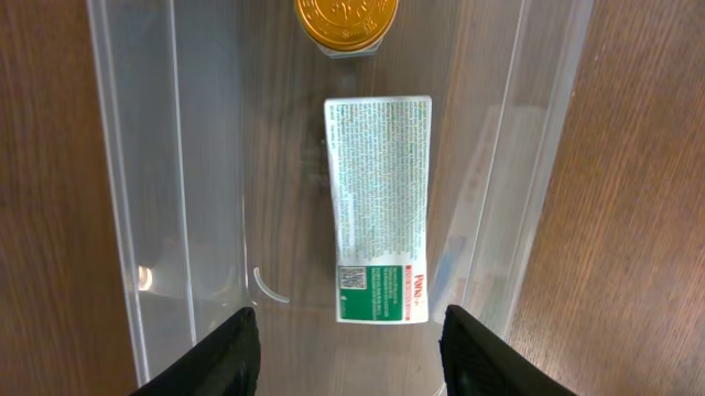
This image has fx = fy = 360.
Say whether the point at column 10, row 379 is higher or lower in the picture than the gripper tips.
lower

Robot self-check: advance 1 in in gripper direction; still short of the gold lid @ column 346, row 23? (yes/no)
yes

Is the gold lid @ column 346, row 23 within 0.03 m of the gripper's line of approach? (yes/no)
no

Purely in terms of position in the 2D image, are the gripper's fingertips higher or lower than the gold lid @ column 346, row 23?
lower

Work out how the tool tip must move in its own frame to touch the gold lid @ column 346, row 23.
0.1 in left / 2.9 in up / 3.1 in forward

